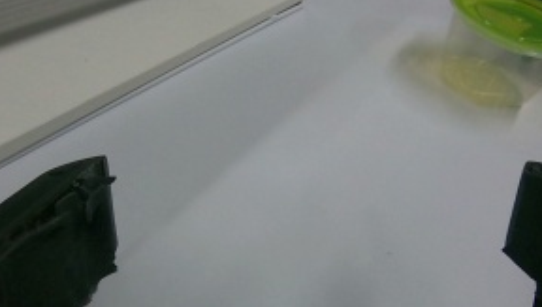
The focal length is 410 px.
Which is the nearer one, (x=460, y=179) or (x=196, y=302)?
(x=196, y=302)

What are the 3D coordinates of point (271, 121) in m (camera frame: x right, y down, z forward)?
(0.001, -0.021, 0.269)

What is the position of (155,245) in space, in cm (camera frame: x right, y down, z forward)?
(-5.4, 4.3, 19.0)

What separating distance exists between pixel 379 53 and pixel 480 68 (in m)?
0.08

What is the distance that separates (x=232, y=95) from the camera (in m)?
0.28

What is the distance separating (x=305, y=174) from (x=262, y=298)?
0.271ft

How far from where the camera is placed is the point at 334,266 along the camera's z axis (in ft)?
0.64

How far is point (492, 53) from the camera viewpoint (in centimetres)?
30.1

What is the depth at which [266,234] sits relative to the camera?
0.668ft

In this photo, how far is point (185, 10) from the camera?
33.2cm

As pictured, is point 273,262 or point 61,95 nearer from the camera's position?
point 273,262

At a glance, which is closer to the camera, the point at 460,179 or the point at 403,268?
the point at 403,268

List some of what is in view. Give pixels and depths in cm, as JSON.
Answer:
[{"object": "green-lidded container", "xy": [512, 38], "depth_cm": 28.2}]

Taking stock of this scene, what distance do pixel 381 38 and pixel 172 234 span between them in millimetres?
279

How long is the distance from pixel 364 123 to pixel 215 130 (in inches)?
4.04

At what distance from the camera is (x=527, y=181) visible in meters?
0.08

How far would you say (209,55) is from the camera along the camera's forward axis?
31.2cm

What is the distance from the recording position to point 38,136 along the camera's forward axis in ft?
0.72
